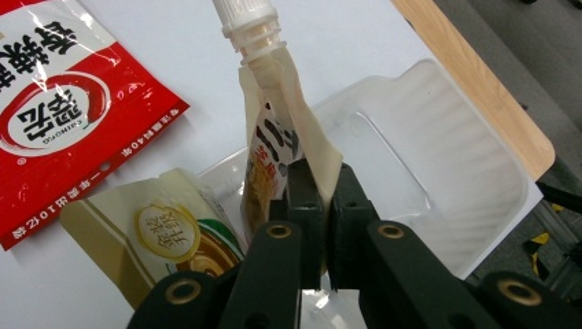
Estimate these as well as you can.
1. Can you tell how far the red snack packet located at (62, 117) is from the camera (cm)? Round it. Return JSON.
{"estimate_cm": 24}
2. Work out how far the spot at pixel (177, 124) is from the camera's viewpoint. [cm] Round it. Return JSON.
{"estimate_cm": 26}
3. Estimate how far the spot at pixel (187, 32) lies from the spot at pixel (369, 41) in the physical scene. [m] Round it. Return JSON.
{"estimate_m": 0.20}
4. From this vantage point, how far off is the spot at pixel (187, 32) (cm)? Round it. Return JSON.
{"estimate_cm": 29}
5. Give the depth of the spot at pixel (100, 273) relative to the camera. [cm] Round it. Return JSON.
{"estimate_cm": 21}
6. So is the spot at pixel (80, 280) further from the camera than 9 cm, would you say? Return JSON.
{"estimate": true}
